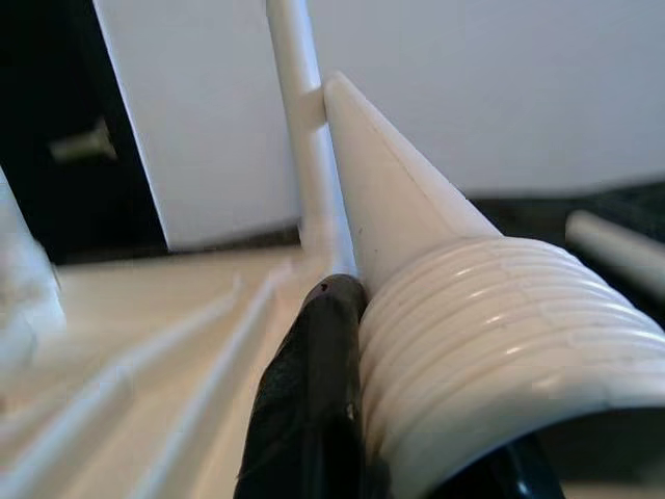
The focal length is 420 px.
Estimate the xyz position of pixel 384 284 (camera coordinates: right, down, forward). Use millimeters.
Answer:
(9, 7, 72)

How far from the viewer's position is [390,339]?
6.5 centimetres

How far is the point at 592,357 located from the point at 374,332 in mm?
32

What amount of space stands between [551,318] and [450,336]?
0.016 m

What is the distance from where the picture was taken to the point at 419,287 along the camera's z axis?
6.5 cm

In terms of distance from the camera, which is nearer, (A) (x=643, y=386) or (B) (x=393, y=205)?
(A) (x=643, y=386)

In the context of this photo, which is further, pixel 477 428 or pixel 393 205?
pixel 393 205

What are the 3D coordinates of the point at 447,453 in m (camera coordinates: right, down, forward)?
(0.016, 0.030, 0.060)

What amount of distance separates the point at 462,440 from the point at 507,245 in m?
0.030

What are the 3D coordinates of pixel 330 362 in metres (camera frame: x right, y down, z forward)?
(0.000, 0.017, 0.062)

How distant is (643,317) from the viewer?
6.8 centimetres

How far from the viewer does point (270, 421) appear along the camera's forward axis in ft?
0.199

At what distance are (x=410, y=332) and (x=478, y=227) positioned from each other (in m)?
0.026

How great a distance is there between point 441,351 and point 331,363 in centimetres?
1.7

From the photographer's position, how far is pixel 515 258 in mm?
65

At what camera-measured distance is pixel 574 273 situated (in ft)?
0.215

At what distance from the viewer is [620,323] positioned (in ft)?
0.217

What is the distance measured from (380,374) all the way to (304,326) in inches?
0.55

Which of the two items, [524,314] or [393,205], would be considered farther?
[393,205]

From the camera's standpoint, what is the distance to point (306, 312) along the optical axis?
7.1 centimetres

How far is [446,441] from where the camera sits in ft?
0.198
